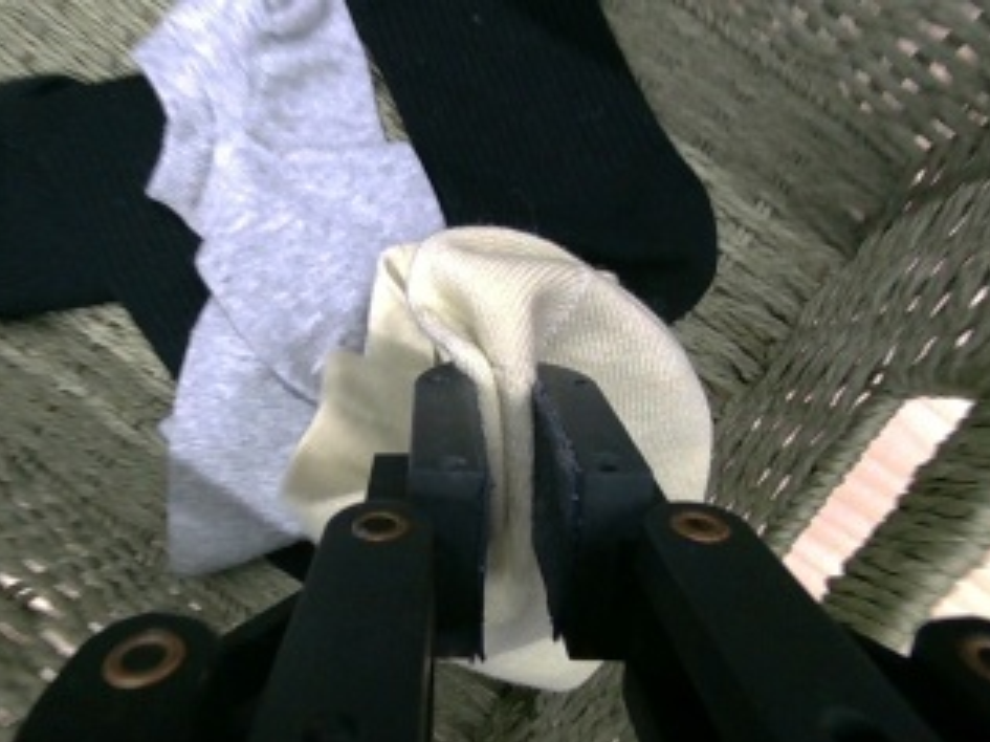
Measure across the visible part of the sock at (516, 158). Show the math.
Physical size: about 7.2 cm
Edge pixels: (440, 202), (636, 89)
Size in pixels = sqrt((636 - 440)^2 + (202 - 89)^2) = 226 px
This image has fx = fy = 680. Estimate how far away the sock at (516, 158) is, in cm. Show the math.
Depth = focal length * physical size / size in pixels = 680 * 7.2 / 226 = 21.7 cm
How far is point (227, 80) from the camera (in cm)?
20.0
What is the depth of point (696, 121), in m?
0.220
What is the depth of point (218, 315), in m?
0.204
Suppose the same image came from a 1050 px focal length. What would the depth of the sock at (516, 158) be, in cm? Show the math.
Depth = focal length * physical size / size in pixels = 1050 * 7.2 / 226 = 33.5 cm
